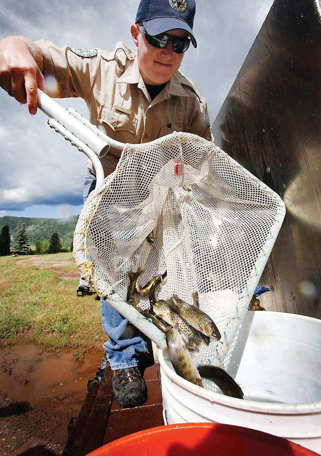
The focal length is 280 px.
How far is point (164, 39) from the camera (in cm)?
74.5
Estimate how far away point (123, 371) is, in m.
0.700
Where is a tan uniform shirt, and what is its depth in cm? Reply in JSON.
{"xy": [124, 96], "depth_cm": 84.3}
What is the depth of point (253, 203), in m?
0.606
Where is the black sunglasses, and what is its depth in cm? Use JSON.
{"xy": [166, 40], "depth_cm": 74.7}
